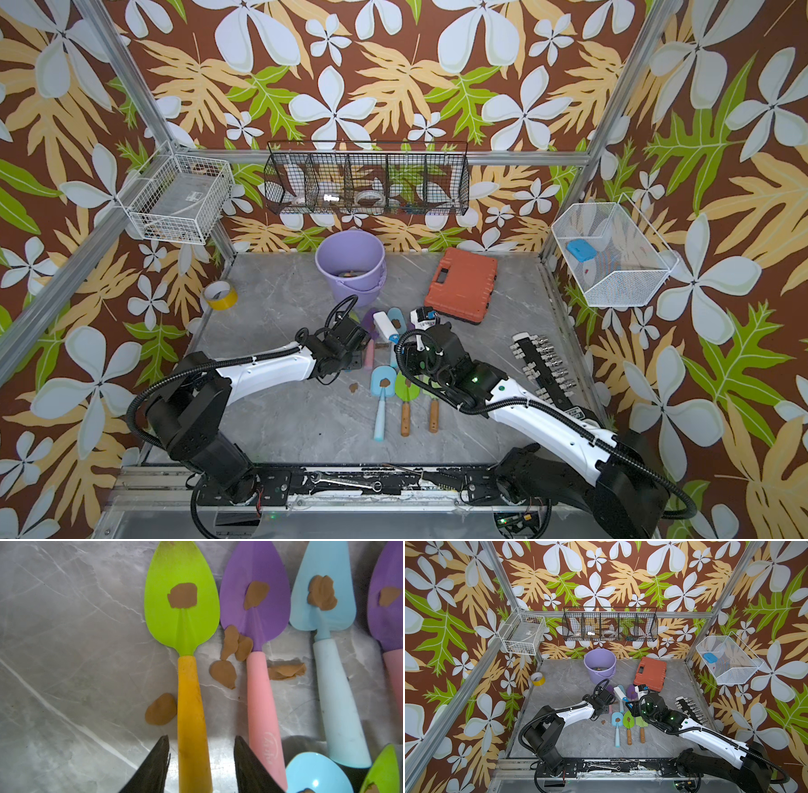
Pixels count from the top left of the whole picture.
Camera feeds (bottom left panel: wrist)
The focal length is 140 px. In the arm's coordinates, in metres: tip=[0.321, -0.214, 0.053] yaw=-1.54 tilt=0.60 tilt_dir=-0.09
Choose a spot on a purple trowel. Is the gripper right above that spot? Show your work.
Purple trowel: pixel (261, 573)
Spot straight below the gripper: (200, 745)
Gap right in the image ≈ 0.063 m
Gap up in the image ≈ 0.141 m
Image right, in the arm's axes = (cos(yaw), sin(yaw)) = (cos(-1.54), sin(-1.54)) = (0.031, -1.000)
Image up, in the arm's axes = (-sin(yaw), cos(yaw)) = (1.000, 0.031)
Move = gap right × image right + gap up × image up = 0.063 × (0.031, -1.000) + 0.141 × (1.000, 0.031) = (0.143, -0.059) m
Goal = tip + move = (0.321, -0.214) + (0.143, -0.059) = (0.464, -0.273) m
Length of the move = √(0.143² + (-0.059)²) = 0.155 m
Lined up (within 0.02 m)? 0.155 ≥ 0.02, so no
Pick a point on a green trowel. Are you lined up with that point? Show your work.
Green trowel: pixel (181, 628)
Spot straight below the gripper: (200, 745)
Gap right in the image ≈ -0.016 m
Gap up in the image ≈ 0.090 m
Image right, in the arm's axes = (cos(yaw), sin(yaw)) = (cos(-1.54), sin(-1.54)) = (0.031, -1.000)
Image up, in the arm's axes = (-sin(yaw), cos(yaw)) = (1.000, 0.031)
Move = gap right × image right + gap up × image up = -0.016 × (0.031, -1.000) + 0.090 × (1.000, 0.031) = (0.090, 0.019) m
Goal = tip + move = (0.321, -0.214) + (0.090, 0.019) = (0.411, -0.195) m
Length of the move = √(0.090² + 0.019²) = 0.092 m
Lined up (within 0.02 m)? 0.092 ≥ 0.02, so no
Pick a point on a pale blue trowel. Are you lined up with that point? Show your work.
Pale blue trowel: pixel (322, 562)
Spot straight below the gripper: (200, 745)
Gap right in the image ≈ 0.124 m
Gap up in the image ≈ 0.150 m
Image right, in the arm's axes = (cos(yaw), sin(yaw)) = (cos(-1.54), sin(-1.54)) = (0.031, -1.000)
Image up, in the arm's axes = (-sin(yaw), cos(yaw)) = (1.000, 0.031)
Move = gap right × image right + gap up × image up = 0.124 × (0.031, -1.000) + 0.150 × (1.000, 0.031) = (0.154, -0.119) m
Goal = tip + move = (0.321, -0.214) + (0.154, -0.119) = (0.475, -0.333) m
Length of the move = √(0.154² + (-0.119)²) = 0.195 m
Lined up (within 0.02 m)? 0.195 ≥ 0.02, so no
